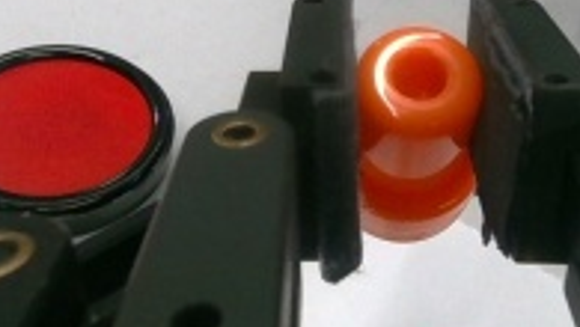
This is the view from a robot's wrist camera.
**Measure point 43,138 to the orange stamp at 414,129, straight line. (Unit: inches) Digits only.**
5.5

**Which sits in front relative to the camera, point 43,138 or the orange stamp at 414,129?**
orange stamp at 414,129

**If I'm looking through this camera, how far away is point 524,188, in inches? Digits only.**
3.2

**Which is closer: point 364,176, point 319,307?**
point 364,176

